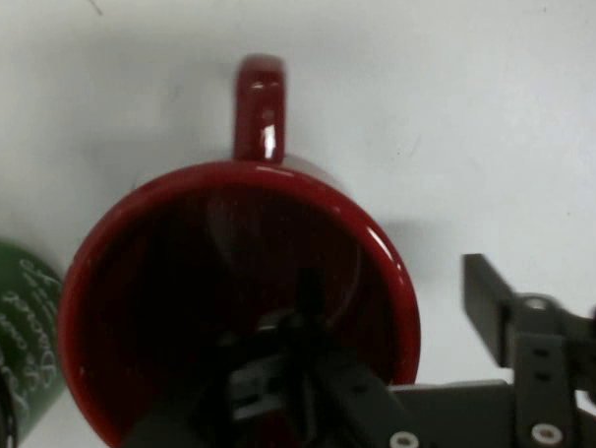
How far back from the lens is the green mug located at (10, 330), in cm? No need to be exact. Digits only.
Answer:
20
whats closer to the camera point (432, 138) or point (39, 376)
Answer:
point (39, 376)
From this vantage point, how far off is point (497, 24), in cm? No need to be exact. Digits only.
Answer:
23
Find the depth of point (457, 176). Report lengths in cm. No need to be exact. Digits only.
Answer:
24
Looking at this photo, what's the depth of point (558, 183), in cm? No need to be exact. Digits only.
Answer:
24
